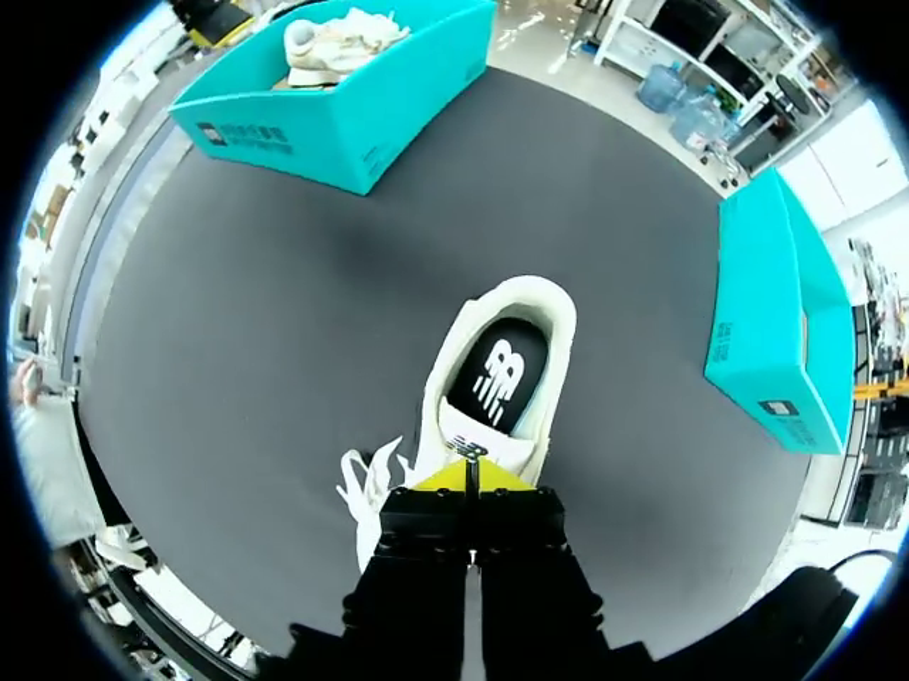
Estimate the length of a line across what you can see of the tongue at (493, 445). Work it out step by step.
True span: about 5.2 cm
Opposite edges: (438, 419), (527, 462)
Span in pixels = sqrt((527 - 438)^2 + (462 - 419)^2) = 99 px
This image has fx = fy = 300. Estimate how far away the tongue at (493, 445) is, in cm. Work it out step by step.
Distance from the camera = focal length * true span / span in pixels = 300 * 5.2 / 99 = 15.8 cm
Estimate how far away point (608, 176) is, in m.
0.30
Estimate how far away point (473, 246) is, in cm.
26.9
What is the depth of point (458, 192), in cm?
27.4
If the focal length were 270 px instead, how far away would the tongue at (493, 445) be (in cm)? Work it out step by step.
Distance from the camera = focal length * true span / span in pixels = 270 * 5.2 / 99 = 14.2 cm
